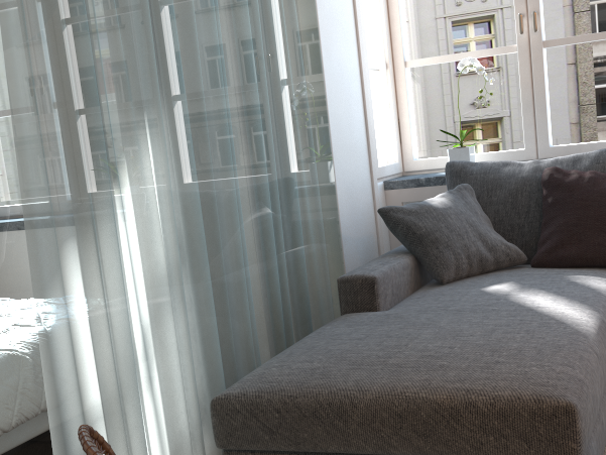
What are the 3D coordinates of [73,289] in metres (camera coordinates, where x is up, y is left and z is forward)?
(-0.15, 0.57, 2.19)

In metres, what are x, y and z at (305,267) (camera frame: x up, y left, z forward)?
(-0.16, -0.01, 3.47)

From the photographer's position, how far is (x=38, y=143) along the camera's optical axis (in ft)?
6.97

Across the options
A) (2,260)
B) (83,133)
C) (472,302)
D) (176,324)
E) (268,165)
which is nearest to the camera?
(2,260)

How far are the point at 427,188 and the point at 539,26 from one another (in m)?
0.93

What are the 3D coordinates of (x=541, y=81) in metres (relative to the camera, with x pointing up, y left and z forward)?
(0.70, -1.15, 4.34)

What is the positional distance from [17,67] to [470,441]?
1367 mm

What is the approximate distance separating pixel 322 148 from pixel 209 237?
1.03 meters

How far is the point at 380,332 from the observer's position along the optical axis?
2.75 metres

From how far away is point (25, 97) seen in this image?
210 centimetres

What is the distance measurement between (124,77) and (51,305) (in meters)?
0.69

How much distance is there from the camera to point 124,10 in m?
2.49

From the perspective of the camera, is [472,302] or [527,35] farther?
[527,35]

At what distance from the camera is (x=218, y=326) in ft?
9.28

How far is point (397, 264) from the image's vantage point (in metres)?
3.39

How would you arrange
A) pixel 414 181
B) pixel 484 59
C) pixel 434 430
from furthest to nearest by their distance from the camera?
pixel 484 59
pixel 414 181
pixel 434 430

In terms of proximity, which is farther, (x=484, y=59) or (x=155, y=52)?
(x=484, y=59)

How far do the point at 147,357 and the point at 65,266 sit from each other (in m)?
0.42

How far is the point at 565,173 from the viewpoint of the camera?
3677 mm

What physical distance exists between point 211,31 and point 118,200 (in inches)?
31.2

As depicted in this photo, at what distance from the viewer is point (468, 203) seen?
375 centimetres

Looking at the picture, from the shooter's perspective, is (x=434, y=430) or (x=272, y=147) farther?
(x=272, y=147)

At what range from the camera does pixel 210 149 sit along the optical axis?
2.86 metres
